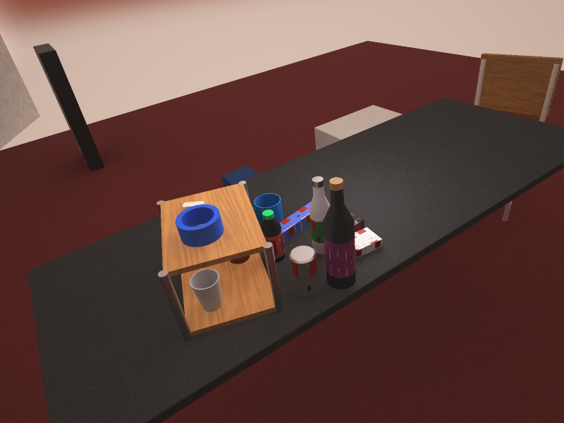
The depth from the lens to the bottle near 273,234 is 1077 mm.
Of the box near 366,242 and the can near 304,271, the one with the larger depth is the box.
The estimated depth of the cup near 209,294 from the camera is 947 mm.
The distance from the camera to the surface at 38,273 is 1224 mm.
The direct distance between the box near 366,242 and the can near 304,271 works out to 250 mm.
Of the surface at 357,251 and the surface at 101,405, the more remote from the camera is the surface at 357,251.
